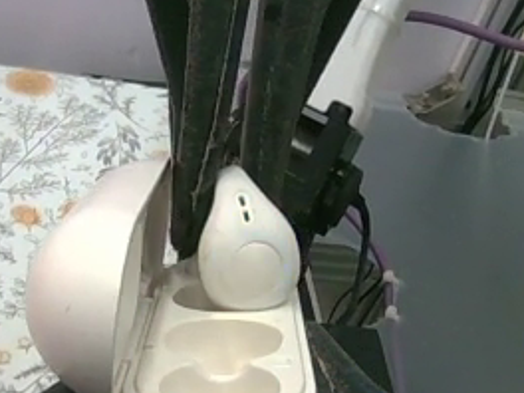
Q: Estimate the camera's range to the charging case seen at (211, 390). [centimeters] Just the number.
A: 9.3
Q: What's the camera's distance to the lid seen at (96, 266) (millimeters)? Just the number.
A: 91
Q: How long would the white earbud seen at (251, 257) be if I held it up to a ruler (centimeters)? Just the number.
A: 2.2
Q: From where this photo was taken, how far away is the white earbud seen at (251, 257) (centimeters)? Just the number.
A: 11.8
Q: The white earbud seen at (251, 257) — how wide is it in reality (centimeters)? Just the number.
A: 1.5
